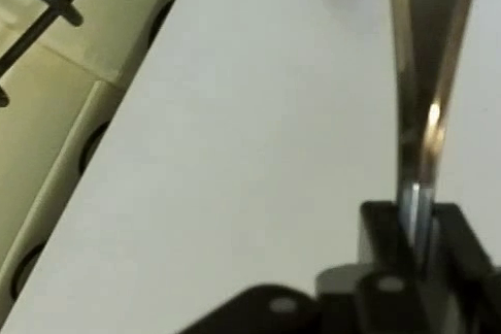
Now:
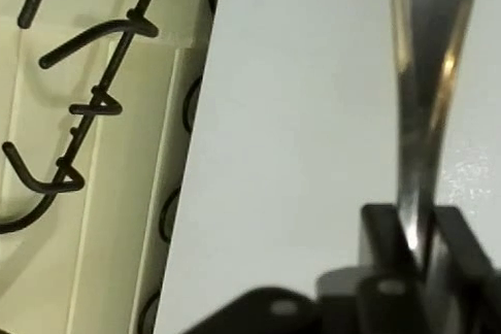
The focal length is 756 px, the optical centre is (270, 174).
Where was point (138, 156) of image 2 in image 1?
[12, 186]
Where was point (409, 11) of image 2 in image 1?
moved
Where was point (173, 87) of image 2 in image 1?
[78, 125]
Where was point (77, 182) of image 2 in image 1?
out of view
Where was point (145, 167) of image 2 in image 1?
[17, 203]
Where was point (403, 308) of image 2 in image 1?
on the gripper
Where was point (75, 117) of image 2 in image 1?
out of view
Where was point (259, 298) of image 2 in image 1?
on the gripper
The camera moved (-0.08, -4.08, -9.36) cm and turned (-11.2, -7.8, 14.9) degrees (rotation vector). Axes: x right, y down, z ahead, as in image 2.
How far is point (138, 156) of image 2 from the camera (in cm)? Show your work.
Same point in image 1: (12, 186)
Lens distortion: small
Corrected for the turn = (12, 186) rotated by (11.2, 7.8, -14.9) degrees = (113, 92)
Parallax in y = 92 − 156 = -64 px
Pixels from centre = 92 − 174 = -82 px
Depth = (focal length × move down − pixels from centre × move ahead) ÷ parallax = (756 × (-4.08) − (-82) × (-9.36)) ÷ (-64) = (-3084.48 − 767.52) ÷ (-64) = -3852 ÷ (-64) = 60.2 cm
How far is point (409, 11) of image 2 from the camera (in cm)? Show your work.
Same point in image 1: it moved, so can't triangulate
Depth by eye ≈ 13.6 cm
